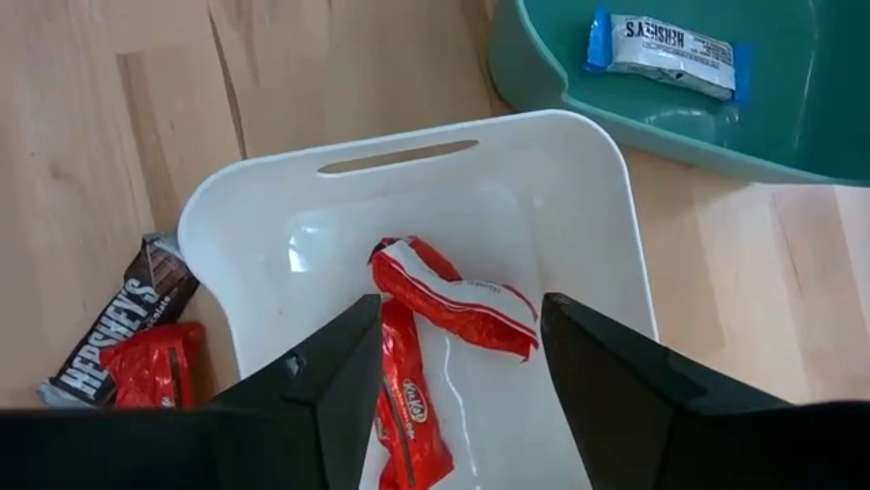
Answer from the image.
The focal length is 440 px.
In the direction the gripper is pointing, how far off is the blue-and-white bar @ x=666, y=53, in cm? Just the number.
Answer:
13.1
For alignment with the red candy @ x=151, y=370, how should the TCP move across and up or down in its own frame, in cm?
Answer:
12.3 to the left, 5.4 down
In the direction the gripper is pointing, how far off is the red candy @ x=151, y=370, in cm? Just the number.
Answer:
5.0
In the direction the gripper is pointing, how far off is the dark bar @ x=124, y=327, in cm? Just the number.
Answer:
6.4
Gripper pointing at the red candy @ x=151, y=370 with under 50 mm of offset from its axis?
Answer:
no
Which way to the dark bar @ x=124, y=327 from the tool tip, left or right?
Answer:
left
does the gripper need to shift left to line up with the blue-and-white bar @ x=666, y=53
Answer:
no
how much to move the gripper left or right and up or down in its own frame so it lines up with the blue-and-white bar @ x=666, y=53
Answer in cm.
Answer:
10.1 to the right, 6.6 up
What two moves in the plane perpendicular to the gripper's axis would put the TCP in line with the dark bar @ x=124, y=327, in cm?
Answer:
14.0 to the left, 4.3 down
